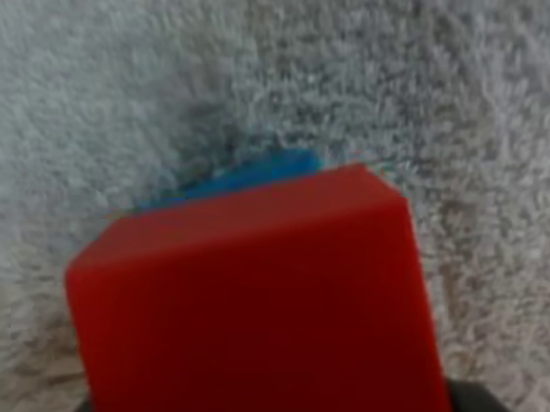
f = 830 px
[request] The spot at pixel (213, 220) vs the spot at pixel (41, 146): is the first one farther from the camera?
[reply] nope
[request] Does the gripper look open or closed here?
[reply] It's hard to tell, because the red block hides most of the gripper.
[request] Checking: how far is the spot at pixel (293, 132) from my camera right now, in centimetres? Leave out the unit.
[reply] 15.1
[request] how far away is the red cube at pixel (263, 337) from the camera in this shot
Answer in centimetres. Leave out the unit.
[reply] 8.7
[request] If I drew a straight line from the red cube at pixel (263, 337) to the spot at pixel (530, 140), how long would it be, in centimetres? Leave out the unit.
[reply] 8.6
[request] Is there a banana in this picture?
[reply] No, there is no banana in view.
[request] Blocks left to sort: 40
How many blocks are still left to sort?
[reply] 40 blocks
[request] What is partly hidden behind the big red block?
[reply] A blue object.
